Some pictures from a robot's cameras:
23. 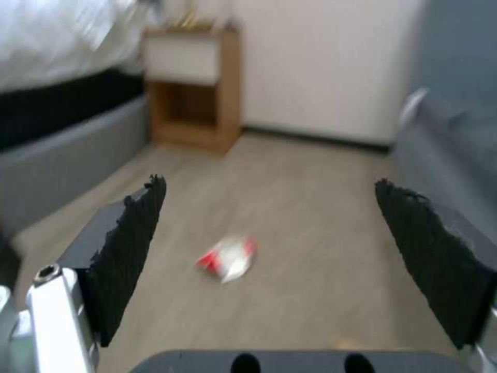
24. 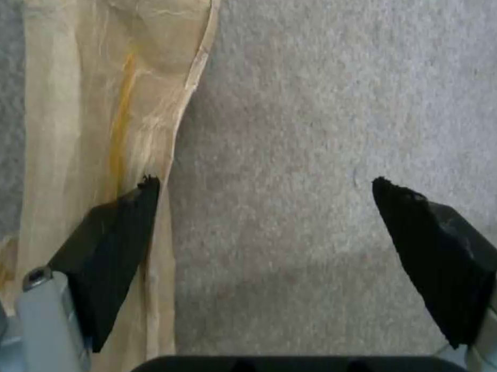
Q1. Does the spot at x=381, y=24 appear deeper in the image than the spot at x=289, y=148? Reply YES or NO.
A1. YES

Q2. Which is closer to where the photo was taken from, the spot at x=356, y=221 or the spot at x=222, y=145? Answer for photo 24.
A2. the spot at x=222, y=145

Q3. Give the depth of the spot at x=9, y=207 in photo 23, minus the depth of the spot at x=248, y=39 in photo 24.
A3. 59.1 centimetres

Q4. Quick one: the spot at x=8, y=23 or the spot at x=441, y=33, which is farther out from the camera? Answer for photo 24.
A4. the spot at x=441, y=33

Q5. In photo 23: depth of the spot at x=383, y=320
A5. ~59.6 centimetres

